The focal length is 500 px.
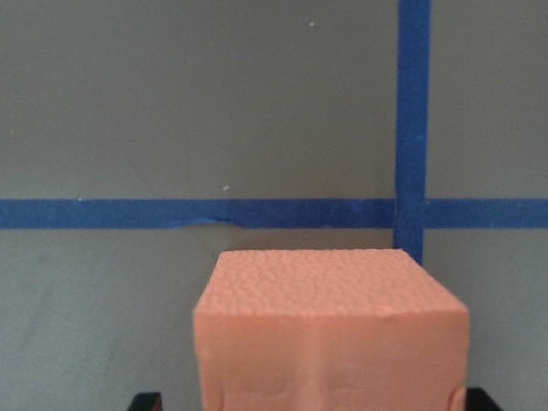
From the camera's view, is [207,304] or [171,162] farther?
[171,162]

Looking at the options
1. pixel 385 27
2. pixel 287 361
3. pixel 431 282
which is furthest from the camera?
pixel 385 27

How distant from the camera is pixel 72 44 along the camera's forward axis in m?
0.155

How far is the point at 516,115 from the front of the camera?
15.6cm

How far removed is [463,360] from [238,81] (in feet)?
0.340

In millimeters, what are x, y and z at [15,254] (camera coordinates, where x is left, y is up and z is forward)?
(86, -16, 164)

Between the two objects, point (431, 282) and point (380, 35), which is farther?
point (380, 35)

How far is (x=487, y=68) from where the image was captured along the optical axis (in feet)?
0.507

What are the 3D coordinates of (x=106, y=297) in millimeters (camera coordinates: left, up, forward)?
(57, -31, 166)

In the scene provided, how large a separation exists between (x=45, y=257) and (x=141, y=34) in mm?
79

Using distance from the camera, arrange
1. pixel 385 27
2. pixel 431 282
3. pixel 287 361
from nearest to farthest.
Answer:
pixel 287 361, pixel 431 282, pixel 385 27

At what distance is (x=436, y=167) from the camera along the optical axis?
0.520 feet

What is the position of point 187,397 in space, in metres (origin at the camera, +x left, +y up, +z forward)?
(0.030, -0.067, 0.170)

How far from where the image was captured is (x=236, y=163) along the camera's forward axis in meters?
0.159

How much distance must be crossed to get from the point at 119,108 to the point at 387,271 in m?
0.096

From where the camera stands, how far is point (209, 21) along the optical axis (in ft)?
0.504

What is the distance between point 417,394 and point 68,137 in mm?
126

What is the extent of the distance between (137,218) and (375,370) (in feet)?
0.306

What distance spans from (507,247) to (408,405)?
3.18 inches

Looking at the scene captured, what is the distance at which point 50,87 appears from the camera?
156 mm

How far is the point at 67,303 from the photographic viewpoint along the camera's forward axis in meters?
0.166

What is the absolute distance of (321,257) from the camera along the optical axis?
0.492ft

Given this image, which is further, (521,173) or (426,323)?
(521,173)
